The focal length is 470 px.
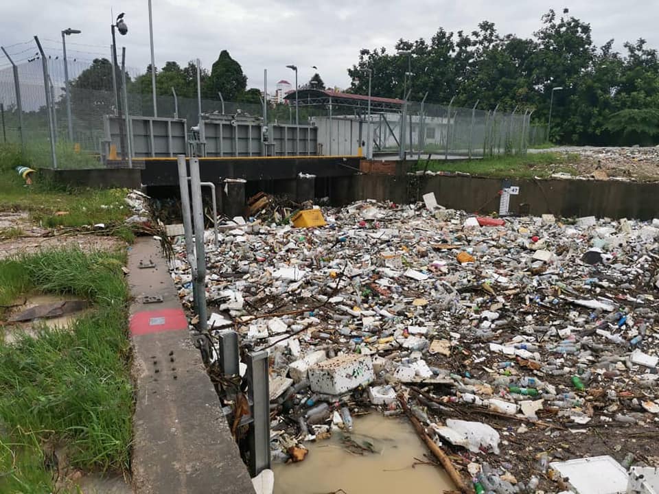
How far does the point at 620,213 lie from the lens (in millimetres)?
11258

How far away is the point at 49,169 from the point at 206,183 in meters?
7.20

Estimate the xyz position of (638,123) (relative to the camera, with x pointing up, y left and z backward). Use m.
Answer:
(7.59, -19.06, -28.70)

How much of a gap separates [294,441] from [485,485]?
1.35 meters

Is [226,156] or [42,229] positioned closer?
[42,229]

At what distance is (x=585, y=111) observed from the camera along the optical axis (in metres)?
32.1

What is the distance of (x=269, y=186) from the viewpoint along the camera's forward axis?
48.2 ft

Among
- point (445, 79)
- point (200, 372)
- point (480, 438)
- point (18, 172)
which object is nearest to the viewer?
point (200, 372)

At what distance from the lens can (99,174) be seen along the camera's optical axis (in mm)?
9008

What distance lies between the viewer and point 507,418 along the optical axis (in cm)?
386

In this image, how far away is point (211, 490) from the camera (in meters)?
1.76

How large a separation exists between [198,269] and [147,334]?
58cm

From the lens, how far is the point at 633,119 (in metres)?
28.8

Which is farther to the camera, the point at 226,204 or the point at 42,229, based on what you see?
the point at 226,204

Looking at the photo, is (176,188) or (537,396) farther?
(176,188)

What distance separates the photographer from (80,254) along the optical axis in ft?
13.9

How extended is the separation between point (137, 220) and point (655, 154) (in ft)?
60.9

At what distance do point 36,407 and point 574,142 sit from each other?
36.6 m

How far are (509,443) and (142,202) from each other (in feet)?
23.1

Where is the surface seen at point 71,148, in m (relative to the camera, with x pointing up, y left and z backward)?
(2.00, 5.25, -9.46)

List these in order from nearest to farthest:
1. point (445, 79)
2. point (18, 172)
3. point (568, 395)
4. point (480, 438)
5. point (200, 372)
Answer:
point (200, 372)
point (480, 438)
point (568, 395)
point (18, 172)
point (445, 79)

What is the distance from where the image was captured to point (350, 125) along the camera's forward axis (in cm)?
1628

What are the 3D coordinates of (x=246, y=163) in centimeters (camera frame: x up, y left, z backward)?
(226, 224, -1260)
